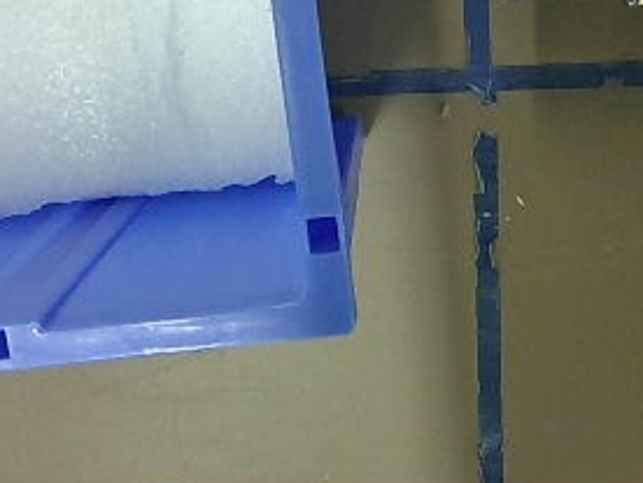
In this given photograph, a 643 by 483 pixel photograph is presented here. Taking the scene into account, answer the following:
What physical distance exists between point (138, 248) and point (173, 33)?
0.081 metres

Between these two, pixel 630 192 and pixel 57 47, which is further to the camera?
pixel 630 192

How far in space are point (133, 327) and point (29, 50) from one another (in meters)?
0.136

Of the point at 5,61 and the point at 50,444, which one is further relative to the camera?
the point at 50,444

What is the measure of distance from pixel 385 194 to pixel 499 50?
0.242 feet

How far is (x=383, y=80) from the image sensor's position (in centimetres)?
42.0

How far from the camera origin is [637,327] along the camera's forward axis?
0.444 metres

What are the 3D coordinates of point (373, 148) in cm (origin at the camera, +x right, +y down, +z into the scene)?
(2.1, -3.7, 42.8)

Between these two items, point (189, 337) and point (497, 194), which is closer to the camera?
point (189, 337)

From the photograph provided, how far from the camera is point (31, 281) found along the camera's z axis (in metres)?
0.344

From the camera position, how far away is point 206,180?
40.2 centimetres

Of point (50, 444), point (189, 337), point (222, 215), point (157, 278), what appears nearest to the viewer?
point (189, 337)

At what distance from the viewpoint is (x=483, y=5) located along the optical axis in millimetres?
408

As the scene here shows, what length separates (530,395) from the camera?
1.498 feet

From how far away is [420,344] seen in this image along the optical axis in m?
0.453

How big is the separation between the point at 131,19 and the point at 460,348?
18.7 centimetres

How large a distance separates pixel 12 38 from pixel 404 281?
0.177 meters

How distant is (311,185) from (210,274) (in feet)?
0.184

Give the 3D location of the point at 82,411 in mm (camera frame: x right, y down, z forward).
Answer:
(-98, 70, 471)

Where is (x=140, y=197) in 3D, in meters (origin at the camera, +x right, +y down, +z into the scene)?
(-0.067, -0.017, 0.412)

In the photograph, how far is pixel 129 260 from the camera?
35.4 cm

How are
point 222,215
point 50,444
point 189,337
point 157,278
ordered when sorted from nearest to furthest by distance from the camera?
1. point 189,337
2. point 157,278
3. point 222,215
4. point 50,444

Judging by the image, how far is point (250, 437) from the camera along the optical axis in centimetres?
47.0
